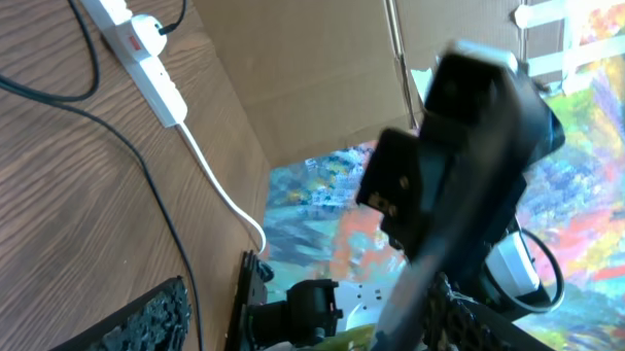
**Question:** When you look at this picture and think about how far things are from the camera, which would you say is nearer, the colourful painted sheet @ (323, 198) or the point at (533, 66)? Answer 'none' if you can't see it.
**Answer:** The point at (533, 66) is nearer.

